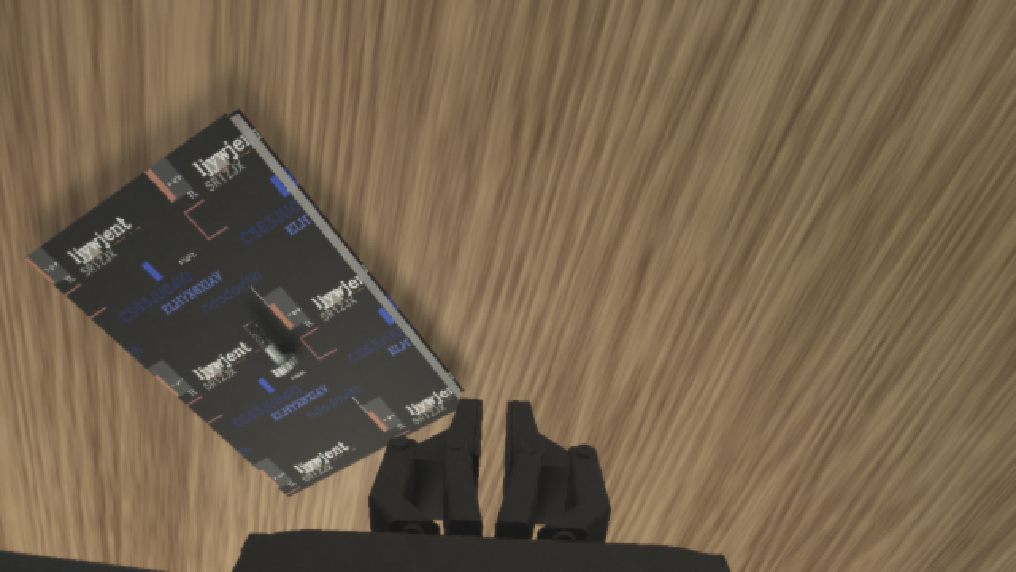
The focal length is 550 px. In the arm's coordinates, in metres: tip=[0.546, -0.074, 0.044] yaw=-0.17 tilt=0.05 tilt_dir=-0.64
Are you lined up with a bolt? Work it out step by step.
Bolt: pixel (272, 350)
Going straight down, the gripper lands at: (490, 261)
Error right in the picture: about -0.114 m
Error up in the picture: about -0.044 m
Picture right, in the arm's axes = (cos(yaw), sin(yaw)) = (cos(-0.17), sin(-0.17)) = (0.986, -0.169)
Picture up, in the arm's axes = (-sin(yaw), cos(yaw)) = (0.169, 0.986)
Move = error right * picture right + error up * picture up = -0.114 * (0.986, -0.169) + (-0.044) * (0.169, 0.986) = (-0.120, -0.024) m
Target = tip + move = (0.546, -0.074) + (-0.120, -0.024) = (0.426, -0.098) m
Distance to move = sqrt((-0.120)^2 + (-0.024)^2) = 0.122 m
Lined up (within 0.02 m)? 0.122 >= 0.02, so no
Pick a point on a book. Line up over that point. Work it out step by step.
Book: pixel (269, 269)
Going straight down, the gripper lands at: (490, 261)
Error right in the picture: about -0.113 m
Error up in the picture: about -0.001 m
Picture right, in the arm's axes = (cos(yaw), sin(yaw)) = (cos(-0.17), sin(-0.17)) = (0.986, -0.169)
Picture up, in the arm's axes = (-sin(yaw), cos(yaw)) = (0.169, 0.986)
Move = error right * picture right + error up * picture up = -0.113 * (0.986, -0.169) + (-0.001) * (0.169, 0.986) = (-0.112, 0.018) m
Target = tip + move = (0.546, -0.074) + (-0.112, 0.018) = (0.434, -0.056) m
Distance to move = sqrt((-0.112)^2 + 0.018^2) = 0.113 m
Lined up to begin with (within 0.02 m)? 0.113 >= 0.02, so no
